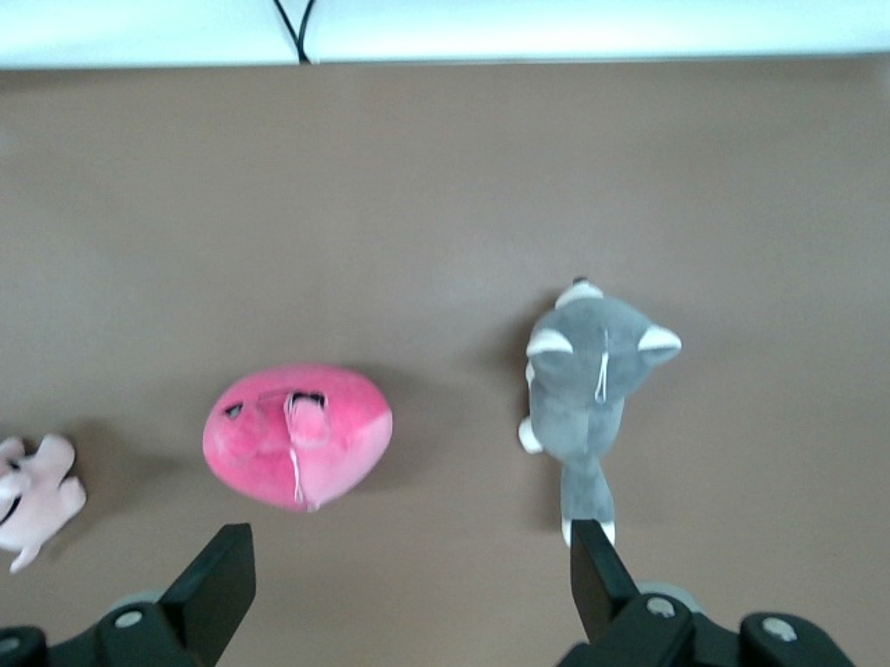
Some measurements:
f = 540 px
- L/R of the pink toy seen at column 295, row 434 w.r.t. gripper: left
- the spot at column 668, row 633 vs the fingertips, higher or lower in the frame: lower
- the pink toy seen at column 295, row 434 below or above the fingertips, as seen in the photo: above
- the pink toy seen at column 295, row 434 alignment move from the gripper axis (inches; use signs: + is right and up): [-4.5, -2.2]
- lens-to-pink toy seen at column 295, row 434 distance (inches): 17.8
